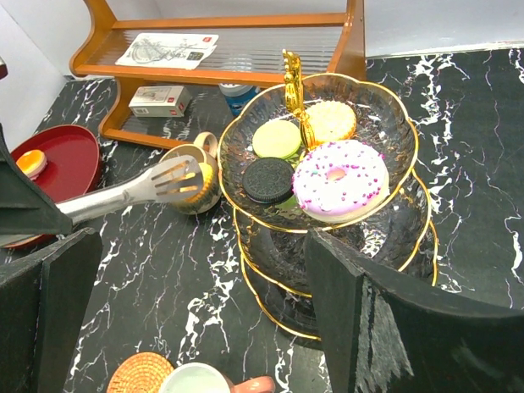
**Scanning the photo from the right edge inward, does the pink doughnut show up earlier than the tan mug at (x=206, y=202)?**
yes

**With x counting up from the image's left edge, would assigning the tan mug's x to the pink doughnut by mistake give an x that is too small or too large?**
too small

**A robot ignoring depth compares the image sizes of the pink doughnut and the tan mug. Would it underestimate or overestimate the true size of the tan mug relative to the pink doughnut?**
underestimate

**If they were matching objects, which would take up fewer pixels in this wrist-camera shot, the dark round cookie or the tan mug?**
the tan mug

